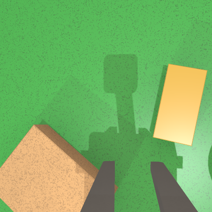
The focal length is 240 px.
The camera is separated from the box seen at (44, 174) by 220 mm.
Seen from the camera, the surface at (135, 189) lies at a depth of 234 mm.
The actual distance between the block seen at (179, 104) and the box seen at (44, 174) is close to 134 mm.
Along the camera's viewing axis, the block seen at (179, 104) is 205 mm out.
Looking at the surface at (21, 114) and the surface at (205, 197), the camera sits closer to the surface at (205, 197).
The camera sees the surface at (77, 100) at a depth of 252 mm.
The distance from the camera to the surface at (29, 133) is 226 mm.
